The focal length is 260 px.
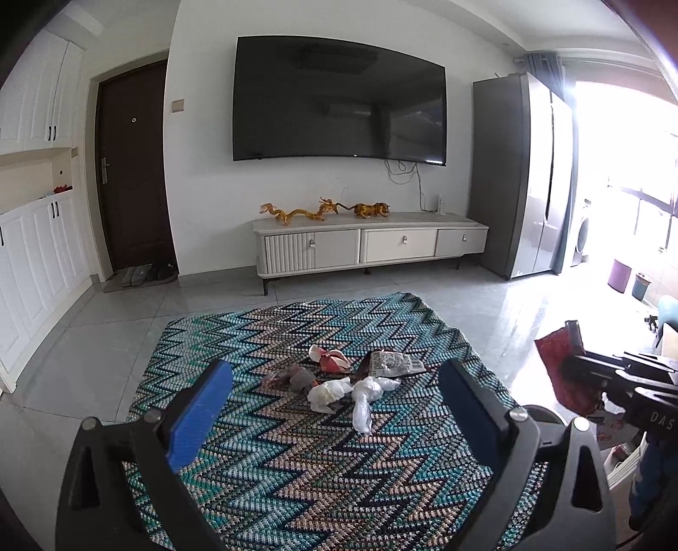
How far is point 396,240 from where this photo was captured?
66.64 inches

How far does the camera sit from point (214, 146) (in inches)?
52.74

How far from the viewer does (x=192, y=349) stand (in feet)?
1.38

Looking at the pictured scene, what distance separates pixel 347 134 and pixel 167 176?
1220 millimetres

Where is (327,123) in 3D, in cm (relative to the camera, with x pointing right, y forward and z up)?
(-5.3, 144.4, 103.7)

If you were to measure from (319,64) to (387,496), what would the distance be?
1.95 meters

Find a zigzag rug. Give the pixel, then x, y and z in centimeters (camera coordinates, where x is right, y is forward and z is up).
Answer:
[297,475], at (-4.3, 23.6, -21.5)

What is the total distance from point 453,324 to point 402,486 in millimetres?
1232

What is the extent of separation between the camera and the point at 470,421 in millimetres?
77

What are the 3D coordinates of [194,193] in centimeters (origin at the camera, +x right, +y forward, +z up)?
(-91.2, 143.2, 59.1)

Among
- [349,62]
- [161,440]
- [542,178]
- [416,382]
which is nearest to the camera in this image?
[161,440]

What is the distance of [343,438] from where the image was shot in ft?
0.94

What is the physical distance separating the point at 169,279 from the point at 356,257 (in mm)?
1391

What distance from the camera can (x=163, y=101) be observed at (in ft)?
3.78

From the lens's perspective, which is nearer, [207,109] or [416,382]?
[416,382]

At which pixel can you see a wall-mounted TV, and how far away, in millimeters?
(339, 102), 1394 millimeters

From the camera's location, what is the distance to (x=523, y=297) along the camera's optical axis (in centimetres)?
157.7

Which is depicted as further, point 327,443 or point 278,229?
point 278,229

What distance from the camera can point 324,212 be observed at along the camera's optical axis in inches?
67.11
